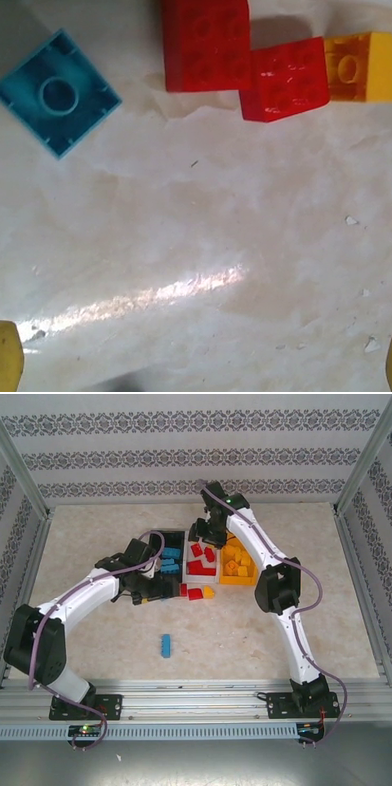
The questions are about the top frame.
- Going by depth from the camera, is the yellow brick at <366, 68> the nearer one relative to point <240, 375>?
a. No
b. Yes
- b. Yes
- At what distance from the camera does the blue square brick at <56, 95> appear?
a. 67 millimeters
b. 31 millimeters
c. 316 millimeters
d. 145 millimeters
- d. 145 millimeters
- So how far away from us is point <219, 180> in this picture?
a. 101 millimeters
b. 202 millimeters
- b. 202 millimeters
